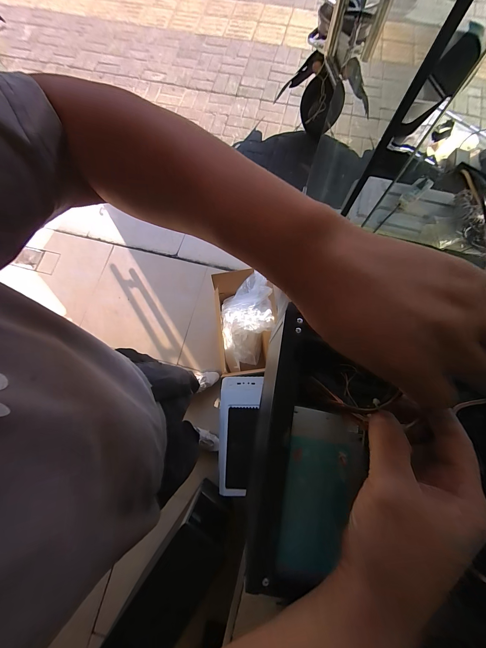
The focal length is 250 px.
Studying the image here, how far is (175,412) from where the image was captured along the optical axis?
60.1 cm

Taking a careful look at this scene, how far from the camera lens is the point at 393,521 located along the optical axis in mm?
136

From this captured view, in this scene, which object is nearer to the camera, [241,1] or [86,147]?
[86,147]

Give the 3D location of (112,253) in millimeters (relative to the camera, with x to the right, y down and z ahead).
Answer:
(-730, -396, 1424)

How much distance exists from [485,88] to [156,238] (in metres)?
2.035

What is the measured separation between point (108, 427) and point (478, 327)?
313mm

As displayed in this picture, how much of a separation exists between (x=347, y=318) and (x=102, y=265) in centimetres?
154.1

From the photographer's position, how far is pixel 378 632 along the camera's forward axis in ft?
0.431

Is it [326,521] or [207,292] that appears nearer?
[326,521]

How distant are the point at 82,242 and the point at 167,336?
2.335 feet

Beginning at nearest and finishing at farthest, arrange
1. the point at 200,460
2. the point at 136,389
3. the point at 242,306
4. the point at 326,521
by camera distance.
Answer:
the point at 326,521 → the point at 136,389 → the point at 242,306 → the point at 200,460

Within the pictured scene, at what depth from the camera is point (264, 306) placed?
3.352 feet

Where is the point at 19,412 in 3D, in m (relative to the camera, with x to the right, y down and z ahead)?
(-0.164, 0.065, 0.186)

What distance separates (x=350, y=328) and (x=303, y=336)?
0.096m

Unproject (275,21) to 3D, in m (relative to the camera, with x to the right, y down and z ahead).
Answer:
(0.211, -1.997, 1.678)

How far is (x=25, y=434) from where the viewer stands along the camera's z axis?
0.612 feet

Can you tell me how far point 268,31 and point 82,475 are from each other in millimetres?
2574

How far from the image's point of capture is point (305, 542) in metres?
0.210

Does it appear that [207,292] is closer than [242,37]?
Yes

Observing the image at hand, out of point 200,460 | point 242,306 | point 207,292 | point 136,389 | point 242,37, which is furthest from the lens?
point 242,37

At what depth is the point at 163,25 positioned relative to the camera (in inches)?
70.61

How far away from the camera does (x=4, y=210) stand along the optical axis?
175mm

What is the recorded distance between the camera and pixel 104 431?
26.0 centimetres
